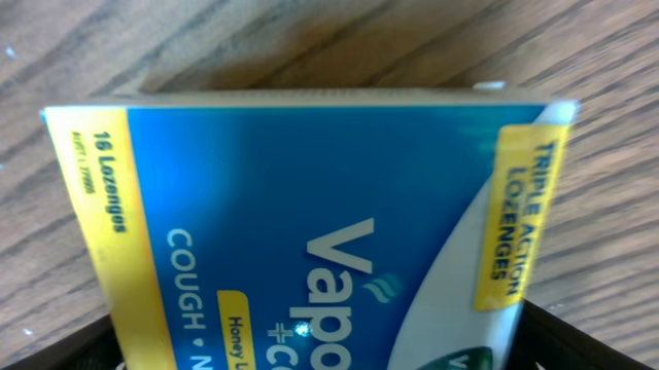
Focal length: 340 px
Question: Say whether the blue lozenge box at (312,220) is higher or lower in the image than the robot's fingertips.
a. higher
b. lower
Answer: a

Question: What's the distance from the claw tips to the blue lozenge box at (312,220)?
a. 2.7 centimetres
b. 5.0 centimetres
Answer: b

